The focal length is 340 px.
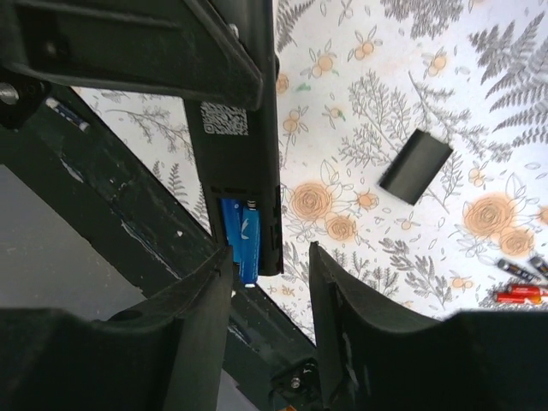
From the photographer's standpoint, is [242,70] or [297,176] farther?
[297,176]

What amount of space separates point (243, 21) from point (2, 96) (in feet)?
1.092

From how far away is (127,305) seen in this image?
41.3cm

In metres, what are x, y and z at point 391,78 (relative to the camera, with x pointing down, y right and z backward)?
(-0.112, 0.100, -0.285)

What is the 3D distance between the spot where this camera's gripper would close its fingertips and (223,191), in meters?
0.036

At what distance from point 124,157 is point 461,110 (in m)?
0.321

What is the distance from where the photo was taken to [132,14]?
0.355ft

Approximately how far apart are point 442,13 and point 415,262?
0.227 m

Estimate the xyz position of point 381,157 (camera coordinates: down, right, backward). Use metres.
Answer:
(-0.048, 0.099, -0.312)

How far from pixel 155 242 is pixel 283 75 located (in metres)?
0.224

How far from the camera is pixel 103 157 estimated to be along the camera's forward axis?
1.128 feet

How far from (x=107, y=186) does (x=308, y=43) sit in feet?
0.812

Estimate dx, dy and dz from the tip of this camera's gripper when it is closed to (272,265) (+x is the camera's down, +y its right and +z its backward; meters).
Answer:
(0.012, 0.001, -0.034)

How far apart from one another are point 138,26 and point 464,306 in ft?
1.287

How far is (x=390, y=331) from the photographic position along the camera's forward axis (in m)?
0.045

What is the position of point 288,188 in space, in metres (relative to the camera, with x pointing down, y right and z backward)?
(-0.020, 0.014, -0.333)

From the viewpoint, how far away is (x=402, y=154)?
307 mm

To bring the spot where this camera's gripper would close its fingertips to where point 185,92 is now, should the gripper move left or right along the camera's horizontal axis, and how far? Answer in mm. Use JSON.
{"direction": "left", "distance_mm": 31}

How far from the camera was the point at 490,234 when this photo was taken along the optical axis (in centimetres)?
32.8

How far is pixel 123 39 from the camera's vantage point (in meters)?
0.115

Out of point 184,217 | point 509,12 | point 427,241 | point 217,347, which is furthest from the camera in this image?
point 184,217

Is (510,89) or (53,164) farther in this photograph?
(53,164)

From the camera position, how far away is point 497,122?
289 mm

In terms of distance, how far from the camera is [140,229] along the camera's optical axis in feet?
1.216

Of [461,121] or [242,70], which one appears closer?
[242,70]

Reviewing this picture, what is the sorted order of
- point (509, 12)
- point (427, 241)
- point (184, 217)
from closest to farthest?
point (509, 12) → point (427, 241) → point (184, 217)

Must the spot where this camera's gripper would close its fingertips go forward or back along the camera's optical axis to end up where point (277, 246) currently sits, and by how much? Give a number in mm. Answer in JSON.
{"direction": "forward", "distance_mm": 28}
